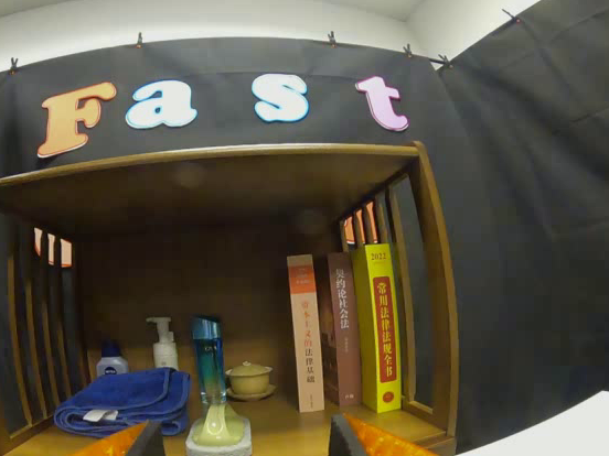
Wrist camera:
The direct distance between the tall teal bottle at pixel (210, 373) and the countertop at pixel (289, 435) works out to 25.9 centimetres.
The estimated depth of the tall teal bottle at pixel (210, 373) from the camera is 60.8 centimetres.
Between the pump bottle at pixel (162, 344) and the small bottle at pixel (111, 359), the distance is 11.2 centimetres.
